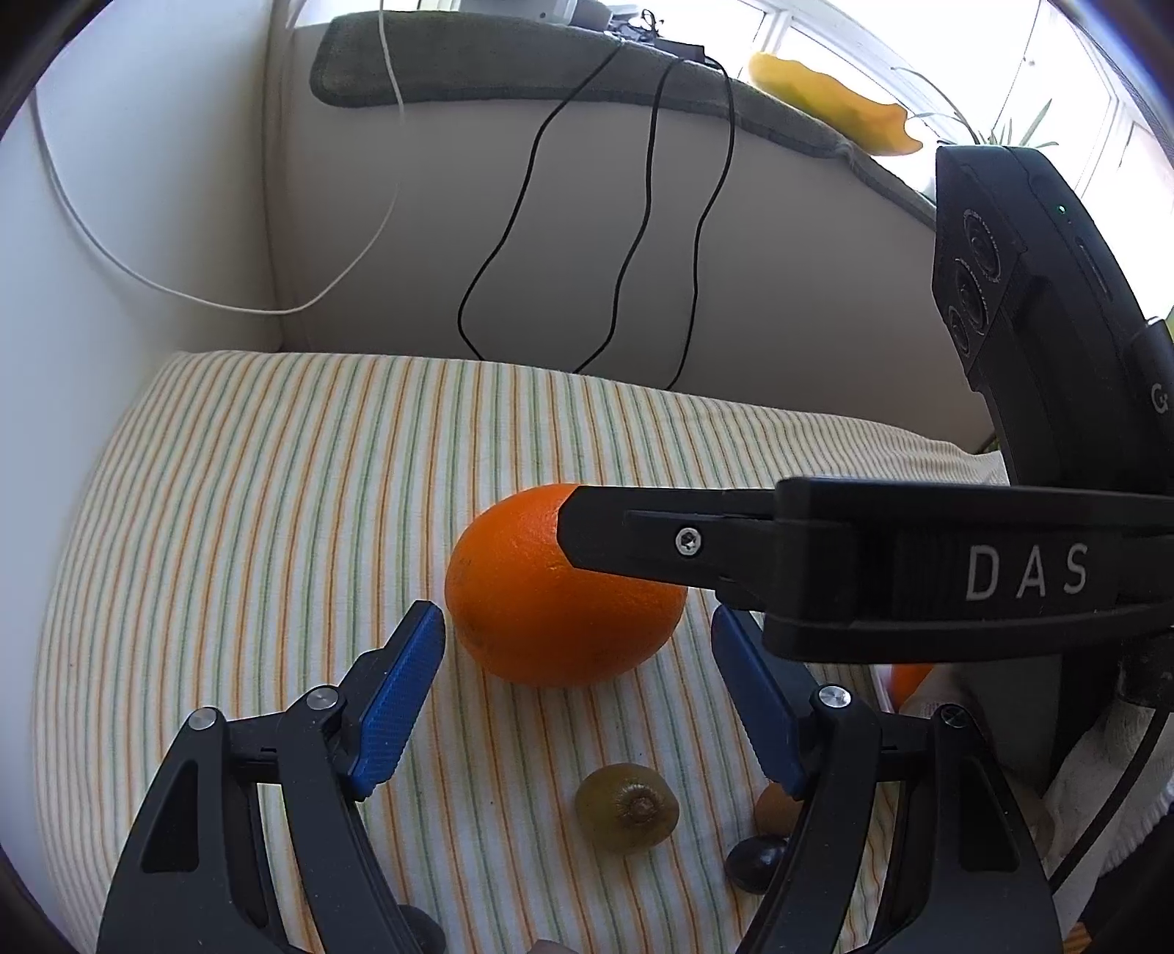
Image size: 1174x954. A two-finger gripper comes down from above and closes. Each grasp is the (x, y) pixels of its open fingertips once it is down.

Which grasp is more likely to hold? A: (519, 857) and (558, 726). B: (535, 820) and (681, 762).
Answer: B

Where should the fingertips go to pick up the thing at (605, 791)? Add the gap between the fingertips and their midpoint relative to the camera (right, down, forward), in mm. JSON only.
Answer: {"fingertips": [[597, 879], [637, 734]], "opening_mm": 55, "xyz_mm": [13, 104, 120]}

